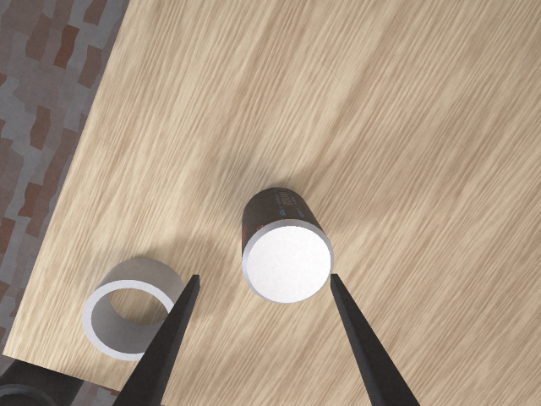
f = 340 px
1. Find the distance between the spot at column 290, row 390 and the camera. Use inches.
17.4 inches.
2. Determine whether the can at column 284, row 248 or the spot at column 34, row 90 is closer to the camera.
The can at column 284, row 248.
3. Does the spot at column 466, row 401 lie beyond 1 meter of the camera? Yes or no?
No.
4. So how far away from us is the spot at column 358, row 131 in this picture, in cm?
35.4 centimeters.
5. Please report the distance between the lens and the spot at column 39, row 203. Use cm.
113.4 centimeters.
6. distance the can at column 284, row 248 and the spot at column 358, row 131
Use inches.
6.4 inches.
